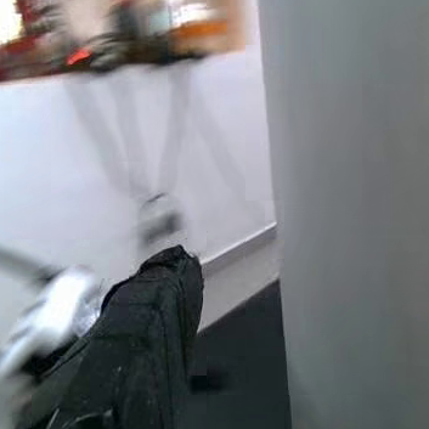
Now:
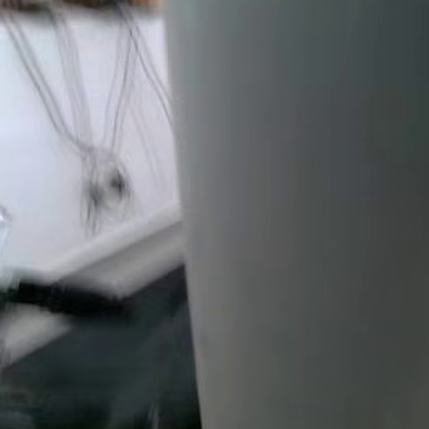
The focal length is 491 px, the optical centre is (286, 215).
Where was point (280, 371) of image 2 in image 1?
out of view
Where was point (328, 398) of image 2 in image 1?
out of view
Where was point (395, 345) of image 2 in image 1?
out of view
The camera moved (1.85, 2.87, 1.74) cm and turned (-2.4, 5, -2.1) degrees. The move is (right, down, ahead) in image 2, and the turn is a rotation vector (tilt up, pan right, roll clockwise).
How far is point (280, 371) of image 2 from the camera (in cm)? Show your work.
Match in image 1: out of view, so can't triangulate
Depth ≈ 5.5 cm
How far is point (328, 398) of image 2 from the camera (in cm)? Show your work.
Match in image 1: out of view, so can't triangulate
Depth ≈ 5.5 cm
